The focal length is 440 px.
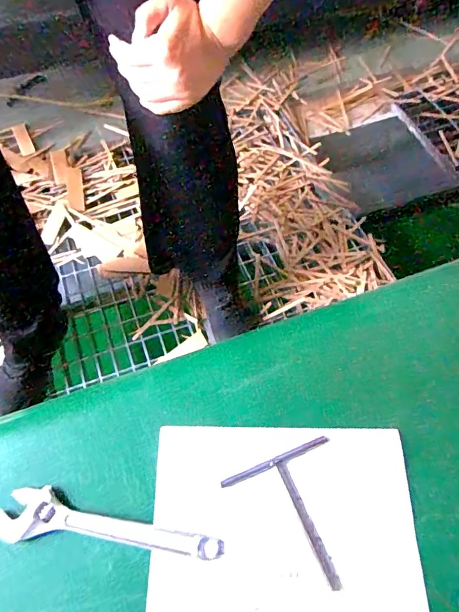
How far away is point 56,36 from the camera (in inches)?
47.46

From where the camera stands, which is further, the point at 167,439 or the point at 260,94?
the point at 260,94

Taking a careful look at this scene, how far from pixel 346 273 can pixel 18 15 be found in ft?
3.579

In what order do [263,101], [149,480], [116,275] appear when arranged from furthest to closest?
1. [263,101]
2. [116,275]
3. [149,480]

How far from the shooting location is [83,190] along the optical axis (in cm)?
116.7

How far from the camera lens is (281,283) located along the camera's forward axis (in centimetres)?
103.3

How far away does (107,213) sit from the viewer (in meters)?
1.130

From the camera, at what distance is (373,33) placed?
1469 millimetres

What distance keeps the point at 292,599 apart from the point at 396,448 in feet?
0.678

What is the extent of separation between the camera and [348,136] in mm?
1366

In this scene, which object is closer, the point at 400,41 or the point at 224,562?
the point at 224,562

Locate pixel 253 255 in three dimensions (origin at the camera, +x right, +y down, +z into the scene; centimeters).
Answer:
(5.8, -12.2, 107.2)

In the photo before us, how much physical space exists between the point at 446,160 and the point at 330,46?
0.548 metres

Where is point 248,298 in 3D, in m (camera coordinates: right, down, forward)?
(0.045, -0.018, 1.007)

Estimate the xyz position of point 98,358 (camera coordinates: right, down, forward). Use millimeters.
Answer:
(-284, 114, 949)

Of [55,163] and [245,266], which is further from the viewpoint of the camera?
[55,163]

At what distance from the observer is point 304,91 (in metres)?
1.394

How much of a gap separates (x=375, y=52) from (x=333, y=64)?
16.0 cm

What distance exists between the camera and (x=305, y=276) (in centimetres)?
103.5

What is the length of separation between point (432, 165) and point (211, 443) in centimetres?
119.1

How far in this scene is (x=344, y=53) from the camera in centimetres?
145.6

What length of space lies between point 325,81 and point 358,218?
0.558 m

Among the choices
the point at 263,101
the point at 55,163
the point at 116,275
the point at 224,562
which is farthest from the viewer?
the point at 263,101
